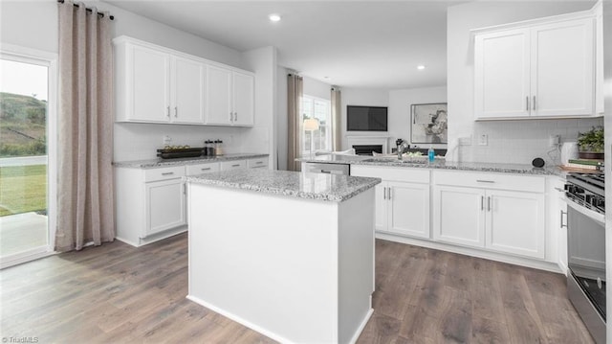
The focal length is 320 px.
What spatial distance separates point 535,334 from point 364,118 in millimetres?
7892

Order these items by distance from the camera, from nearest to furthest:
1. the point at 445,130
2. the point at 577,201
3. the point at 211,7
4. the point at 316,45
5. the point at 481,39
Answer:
the point at 577,201
the point at 481,39
the point at 211,7
the point at 316,45
the point at 445,130

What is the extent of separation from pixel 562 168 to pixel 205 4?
12.7ft

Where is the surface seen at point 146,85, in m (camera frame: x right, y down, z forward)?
(-1.77, -0.96, 3.57)

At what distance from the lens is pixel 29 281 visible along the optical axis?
2537 mm

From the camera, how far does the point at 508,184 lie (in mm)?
2811

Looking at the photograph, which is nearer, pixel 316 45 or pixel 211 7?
pixel 211 7

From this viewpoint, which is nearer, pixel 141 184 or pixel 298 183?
pixel 298 183

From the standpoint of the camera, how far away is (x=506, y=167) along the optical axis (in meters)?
2.92

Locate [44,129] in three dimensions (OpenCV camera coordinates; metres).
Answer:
(-2.52, -0.41, 3.10)

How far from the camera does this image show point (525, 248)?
109 inches

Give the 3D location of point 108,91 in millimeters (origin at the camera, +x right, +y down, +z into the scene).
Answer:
(-2080, -846, 3387)

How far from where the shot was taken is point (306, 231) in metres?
1.67

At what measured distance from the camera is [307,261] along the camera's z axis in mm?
1680

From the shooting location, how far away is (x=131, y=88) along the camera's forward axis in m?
3.43

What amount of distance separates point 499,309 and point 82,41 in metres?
4.25

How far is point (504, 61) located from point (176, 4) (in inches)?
134

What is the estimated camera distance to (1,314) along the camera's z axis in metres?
2.04

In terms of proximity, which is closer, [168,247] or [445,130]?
[168,247]

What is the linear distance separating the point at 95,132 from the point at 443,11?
402 cm

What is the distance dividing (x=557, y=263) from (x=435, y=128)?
6.79 meters

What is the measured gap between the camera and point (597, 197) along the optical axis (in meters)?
1.68

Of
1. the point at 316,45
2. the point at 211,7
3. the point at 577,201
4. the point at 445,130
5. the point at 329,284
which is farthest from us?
the point at 445,130
